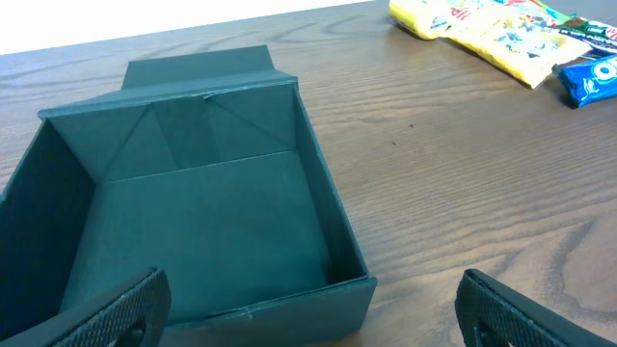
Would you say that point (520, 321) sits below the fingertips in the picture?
Yes.
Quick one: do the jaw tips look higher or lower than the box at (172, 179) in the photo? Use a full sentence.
In the photo, the jaw tips appear lower than the box at (172, 179).
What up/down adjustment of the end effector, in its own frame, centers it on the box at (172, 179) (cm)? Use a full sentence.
The up/down offset of the box at (172, 179) from the tool axis, in the tool frame, is 6.3 cm down.
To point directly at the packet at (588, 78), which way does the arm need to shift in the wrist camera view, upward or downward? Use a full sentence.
To be aimed dead at the packet at (588, 78), I should move in my camera view up.
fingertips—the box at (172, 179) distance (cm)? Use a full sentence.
Distance from the claw tips to the box is estimated at 24.0 cm.
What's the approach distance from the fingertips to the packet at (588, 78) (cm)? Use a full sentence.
Only counting the approach direction, the packet at (588, 78) is forward of the fingertip plane by 29.9 cm.
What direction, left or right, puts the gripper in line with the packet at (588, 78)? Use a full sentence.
Relative to the gripper, the packet at (588, 78) is on the right.
